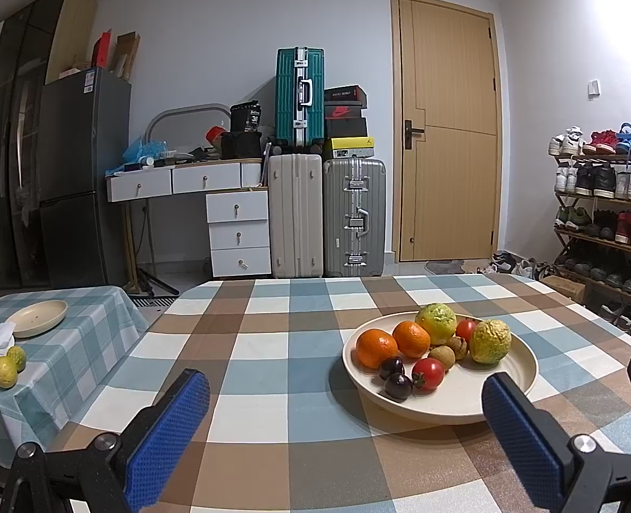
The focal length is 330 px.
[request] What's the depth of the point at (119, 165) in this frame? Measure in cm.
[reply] 192.0
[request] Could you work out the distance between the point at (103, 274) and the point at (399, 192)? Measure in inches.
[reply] 86.0
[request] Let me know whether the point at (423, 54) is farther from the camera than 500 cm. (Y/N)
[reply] N.
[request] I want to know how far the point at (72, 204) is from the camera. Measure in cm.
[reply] 165.4
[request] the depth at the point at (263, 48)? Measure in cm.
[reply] 206.5
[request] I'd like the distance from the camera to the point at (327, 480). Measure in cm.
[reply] 18.2
